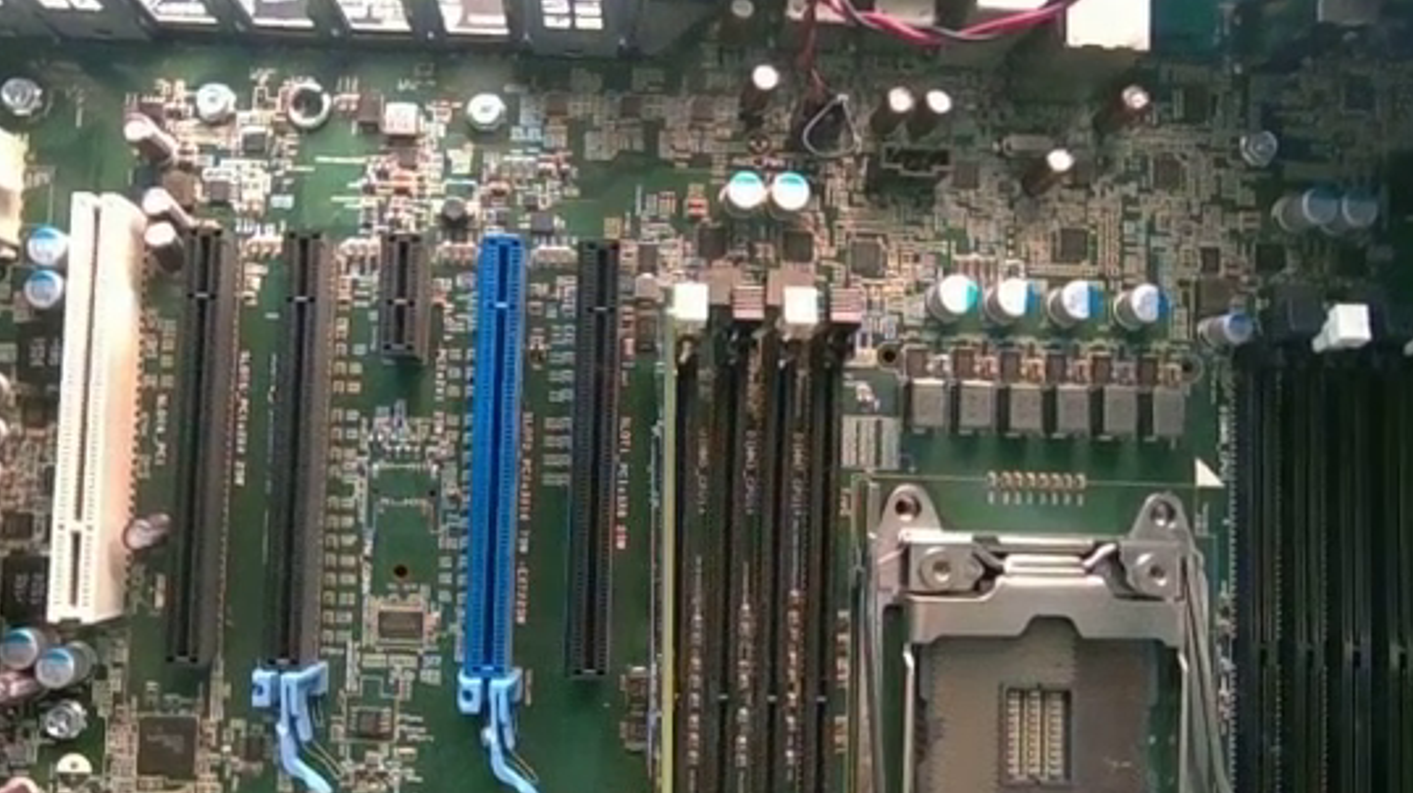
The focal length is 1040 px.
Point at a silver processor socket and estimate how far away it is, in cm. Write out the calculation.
Position in the image: (1041, 715)
Edges: (857, 728), (1219, 739)
Apparent span = √((1219 − 857)² + (739 − 728)²) = 362 px
Actual span ≈ 7.7 cm
Depth = focal length × actual span ÷ apparent span = 1040 × 7.7 ÷ 362 = 22.1 cm
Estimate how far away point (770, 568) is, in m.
0.219
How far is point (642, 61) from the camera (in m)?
0.227
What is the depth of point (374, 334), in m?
0.221
